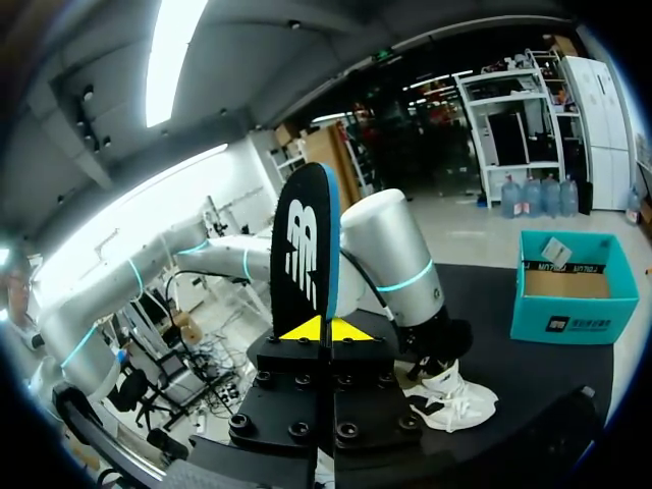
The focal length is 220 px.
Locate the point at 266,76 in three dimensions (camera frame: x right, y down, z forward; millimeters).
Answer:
(-1212, -3240, 3258)

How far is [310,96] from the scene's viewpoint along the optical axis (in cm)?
350.6

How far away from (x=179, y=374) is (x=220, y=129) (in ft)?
16.169

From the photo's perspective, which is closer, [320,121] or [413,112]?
[413,112]

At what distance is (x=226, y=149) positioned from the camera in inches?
172.32

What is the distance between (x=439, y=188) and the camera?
10.902ft

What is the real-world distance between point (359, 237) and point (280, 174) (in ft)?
17.623

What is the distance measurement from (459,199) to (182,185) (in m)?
5.319

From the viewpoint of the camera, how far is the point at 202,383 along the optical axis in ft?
4.328

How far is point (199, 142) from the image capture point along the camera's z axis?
388.3 cm

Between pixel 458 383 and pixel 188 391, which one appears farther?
pixel 188 391

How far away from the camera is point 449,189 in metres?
3.180

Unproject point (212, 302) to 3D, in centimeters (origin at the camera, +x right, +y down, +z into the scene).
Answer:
(-192.5, 103.5, 314.4)

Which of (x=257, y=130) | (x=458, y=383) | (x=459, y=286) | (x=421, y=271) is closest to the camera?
(x=421, y=271)

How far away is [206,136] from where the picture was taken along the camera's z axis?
3.972 metres

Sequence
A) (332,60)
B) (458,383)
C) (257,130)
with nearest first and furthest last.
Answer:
(458,383) < (332,60) < (257,130)

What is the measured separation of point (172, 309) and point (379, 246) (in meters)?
4.411

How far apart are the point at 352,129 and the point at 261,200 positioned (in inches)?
109.03

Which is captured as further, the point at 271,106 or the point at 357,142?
the point at 271,106

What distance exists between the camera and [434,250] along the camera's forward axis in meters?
2.165

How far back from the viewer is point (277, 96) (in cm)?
381.0

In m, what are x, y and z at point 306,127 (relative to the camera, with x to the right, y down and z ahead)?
(-0.499, -2.621, 4.547)

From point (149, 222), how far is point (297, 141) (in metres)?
3.584
